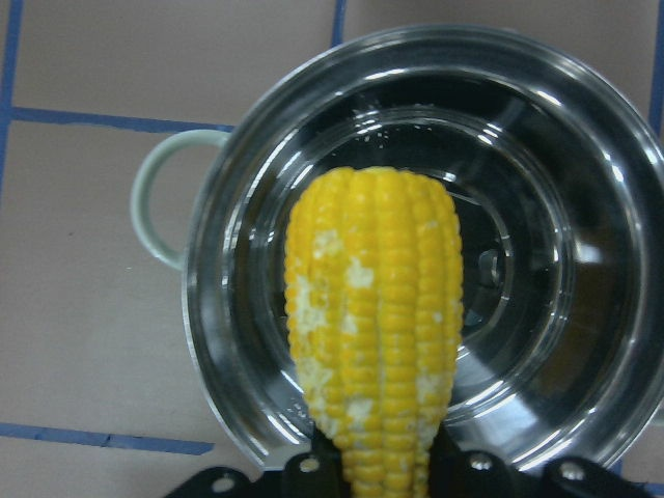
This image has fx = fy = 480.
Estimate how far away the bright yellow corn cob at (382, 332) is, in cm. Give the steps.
Real size ≈ 4.3 cm
Opposite edges: (289, 332), (459, 332)
Size in pixels = 459 − 289 = 170 px
Distance = focal length × real size / size in pixels = 480 × 4.3 / 170 = 12.1 cm
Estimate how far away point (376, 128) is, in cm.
28.9
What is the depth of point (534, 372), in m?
0.29
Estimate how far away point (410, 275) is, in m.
0.11
